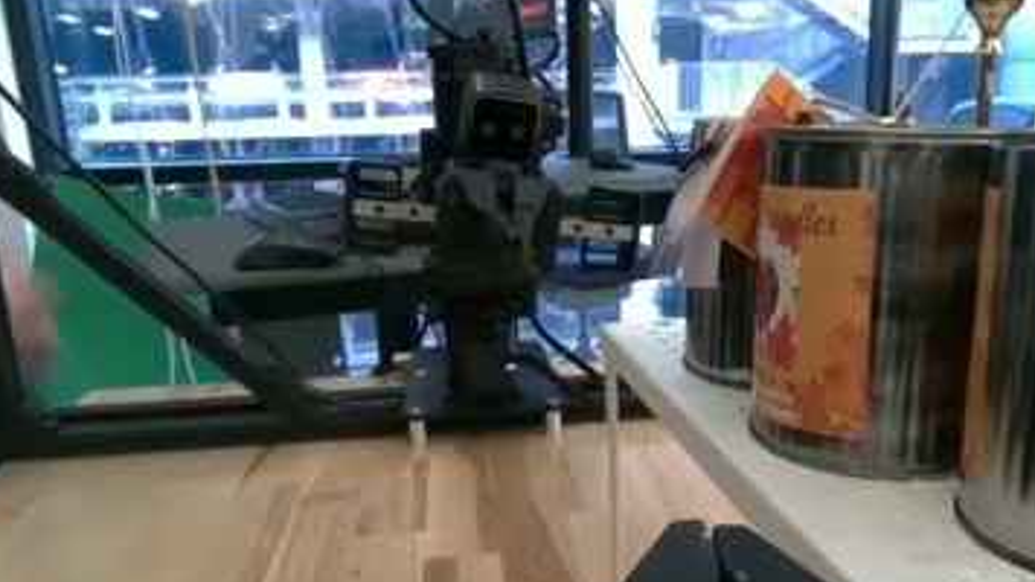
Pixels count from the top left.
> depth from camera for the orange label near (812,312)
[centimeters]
25.3
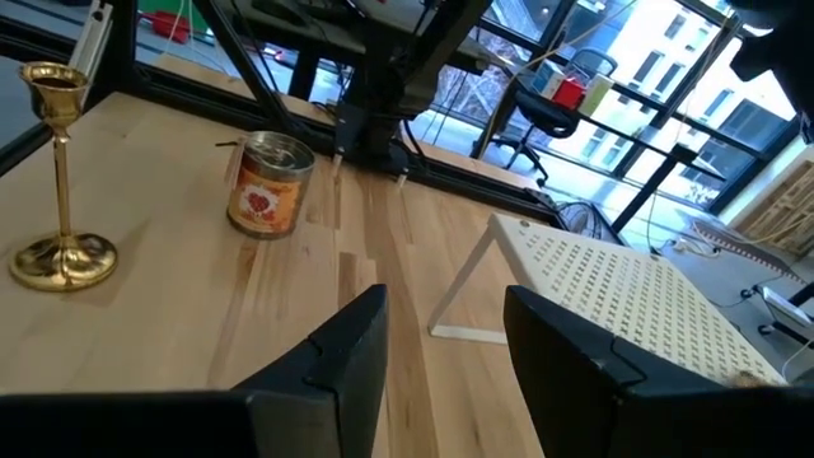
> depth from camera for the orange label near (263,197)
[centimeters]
41.3
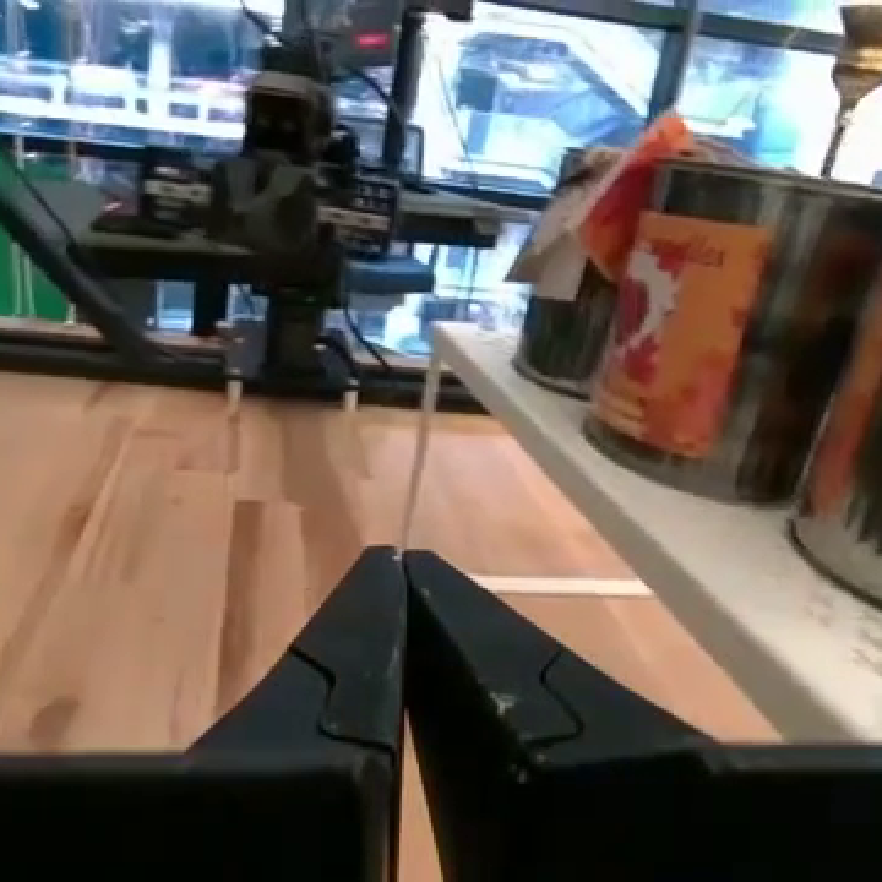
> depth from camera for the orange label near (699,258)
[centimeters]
22.1
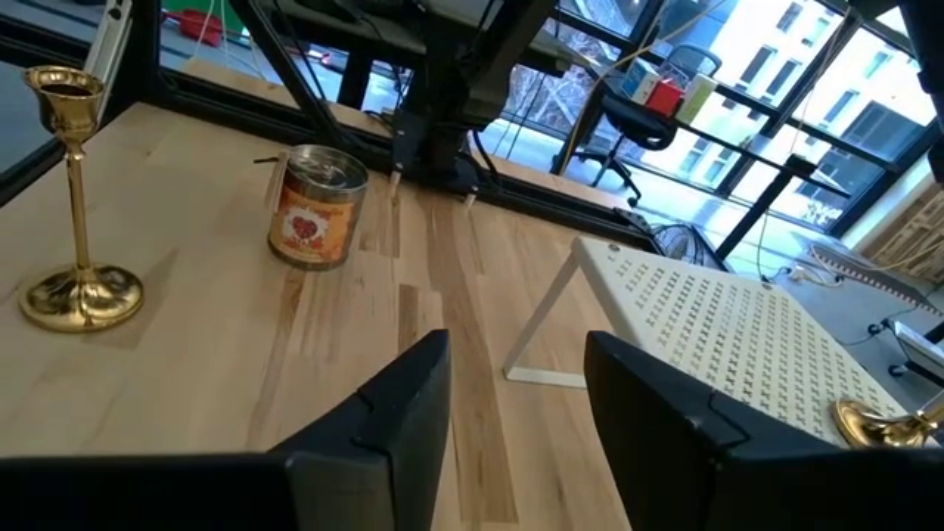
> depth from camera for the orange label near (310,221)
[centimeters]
41.3
